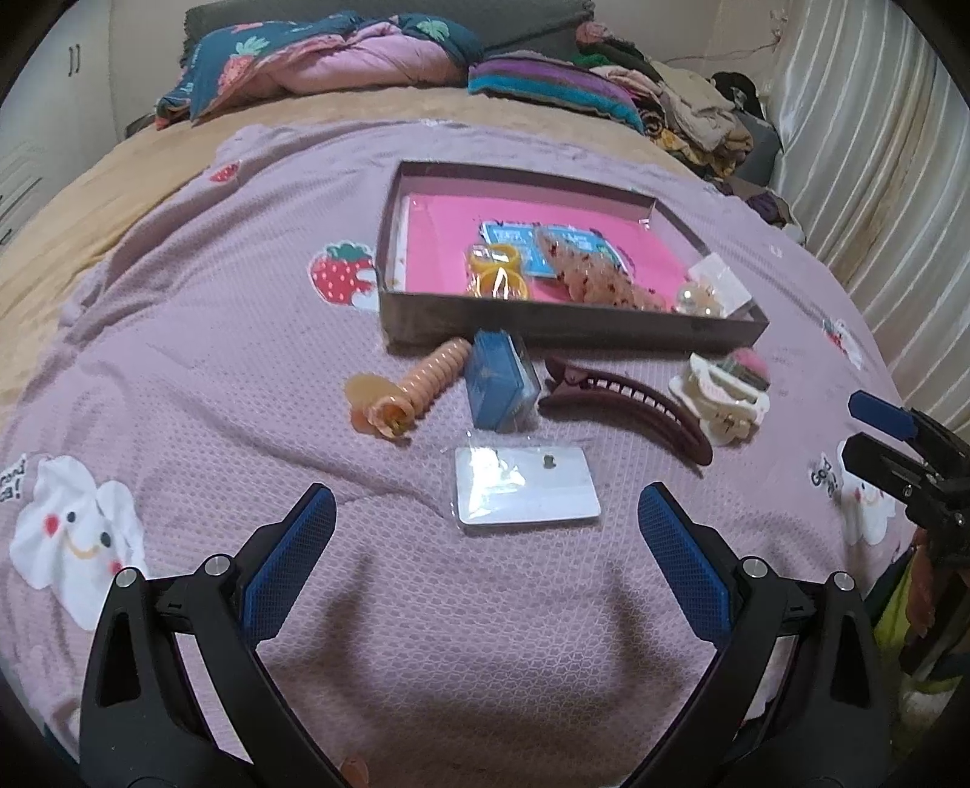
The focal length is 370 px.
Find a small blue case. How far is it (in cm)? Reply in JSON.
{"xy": [501, 388], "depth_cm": 16.9}
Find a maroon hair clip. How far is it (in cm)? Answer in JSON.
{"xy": [631, 404], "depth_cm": 18.7}
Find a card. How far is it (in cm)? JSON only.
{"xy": [730, 283], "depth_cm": 27.8}
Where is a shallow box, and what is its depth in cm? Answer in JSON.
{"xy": [546, 322], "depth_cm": 20.8}
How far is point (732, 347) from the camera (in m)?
0.26
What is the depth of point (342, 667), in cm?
10.6
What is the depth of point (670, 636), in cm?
12.9
